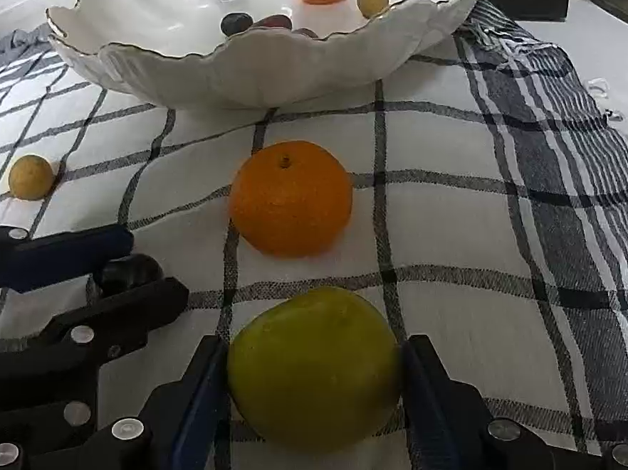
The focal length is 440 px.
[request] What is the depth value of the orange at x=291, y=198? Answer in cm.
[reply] 15.2 cm
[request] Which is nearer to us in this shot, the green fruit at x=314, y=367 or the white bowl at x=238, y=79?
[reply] The green fruit
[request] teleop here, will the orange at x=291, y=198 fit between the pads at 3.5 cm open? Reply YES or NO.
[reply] NO
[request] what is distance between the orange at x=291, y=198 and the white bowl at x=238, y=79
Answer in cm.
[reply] 6.4 cm
